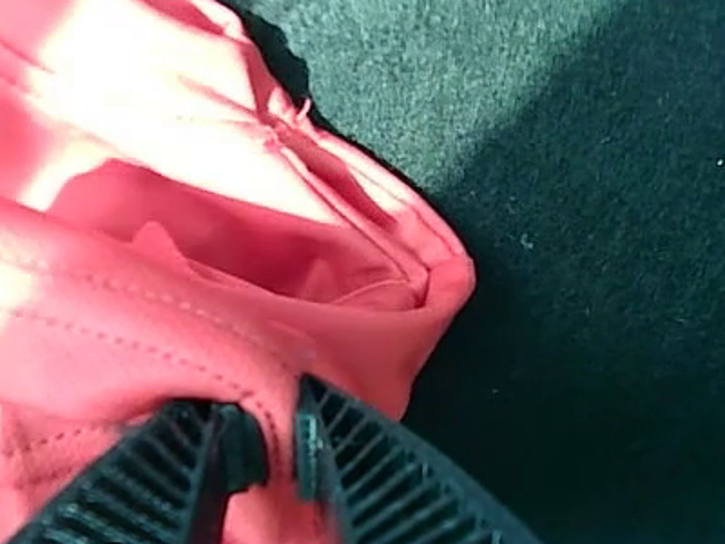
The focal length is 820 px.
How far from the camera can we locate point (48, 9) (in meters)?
0.161

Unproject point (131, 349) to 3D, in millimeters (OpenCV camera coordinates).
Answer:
(-35, 12, 124)

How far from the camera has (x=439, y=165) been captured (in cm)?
18.5

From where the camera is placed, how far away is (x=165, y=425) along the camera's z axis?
0.373 feet

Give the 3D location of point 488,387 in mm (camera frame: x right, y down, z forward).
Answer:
(30, 27, 196)

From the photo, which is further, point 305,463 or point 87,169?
point 87,169

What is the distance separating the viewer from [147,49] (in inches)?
6.42

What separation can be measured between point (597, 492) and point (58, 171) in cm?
14.5

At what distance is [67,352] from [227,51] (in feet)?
0.242

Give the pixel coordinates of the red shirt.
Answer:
(58,323)

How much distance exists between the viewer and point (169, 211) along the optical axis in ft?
0.559

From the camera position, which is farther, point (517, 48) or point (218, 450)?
point (517, 48)

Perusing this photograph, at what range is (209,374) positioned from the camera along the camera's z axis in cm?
12.5

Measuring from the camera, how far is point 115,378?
4.90 inches

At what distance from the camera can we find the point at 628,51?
0.180 m

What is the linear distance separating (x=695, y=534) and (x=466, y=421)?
6.4 cm

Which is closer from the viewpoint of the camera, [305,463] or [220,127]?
[305,463]

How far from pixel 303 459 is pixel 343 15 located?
0.101m
